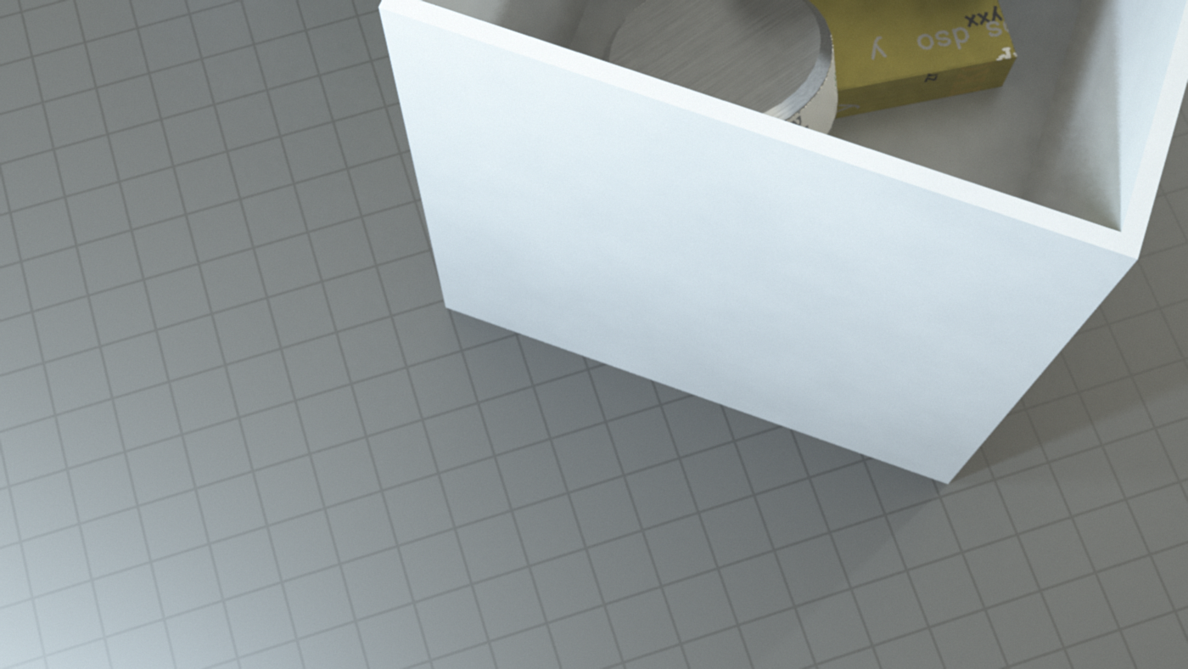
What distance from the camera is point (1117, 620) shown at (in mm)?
591

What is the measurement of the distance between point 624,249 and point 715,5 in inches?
5.50

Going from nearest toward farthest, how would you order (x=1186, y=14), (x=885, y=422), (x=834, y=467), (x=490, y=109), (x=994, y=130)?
(x=1186, y=14) < (x=490, y=109) < (x=885, y=422) < (x=834, y=467) < (x=994, y=130)

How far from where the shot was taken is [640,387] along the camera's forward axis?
2.031 ft

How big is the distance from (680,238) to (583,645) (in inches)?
6.81

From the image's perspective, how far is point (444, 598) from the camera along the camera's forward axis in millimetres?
592

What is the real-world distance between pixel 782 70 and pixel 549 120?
160 mm

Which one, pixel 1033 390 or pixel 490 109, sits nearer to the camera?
pixel 490 109

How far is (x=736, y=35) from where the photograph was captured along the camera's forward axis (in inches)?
23.49

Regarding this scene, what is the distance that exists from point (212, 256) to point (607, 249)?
0.193 meters

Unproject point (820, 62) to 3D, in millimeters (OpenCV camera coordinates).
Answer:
(80, -96, 583)

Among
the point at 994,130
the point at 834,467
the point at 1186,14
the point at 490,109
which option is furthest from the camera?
the point at 994,130

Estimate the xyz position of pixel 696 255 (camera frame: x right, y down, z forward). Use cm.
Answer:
(3.1, -2.4, 49.6)

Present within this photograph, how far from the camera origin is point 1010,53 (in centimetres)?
63.5

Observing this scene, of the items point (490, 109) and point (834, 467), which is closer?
point (490, 109)

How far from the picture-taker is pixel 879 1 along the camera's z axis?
2.107 ft

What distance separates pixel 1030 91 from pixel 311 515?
0.328 meters

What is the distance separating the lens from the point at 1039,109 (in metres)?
0.656

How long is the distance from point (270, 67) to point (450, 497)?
19.4 cm

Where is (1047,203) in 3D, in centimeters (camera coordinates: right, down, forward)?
(15.4, -4.5, 55.9)

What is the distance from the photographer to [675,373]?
23.75 inches

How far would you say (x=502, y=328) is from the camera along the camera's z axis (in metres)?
0.627

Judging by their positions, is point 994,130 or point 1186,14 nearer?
point 1186,14
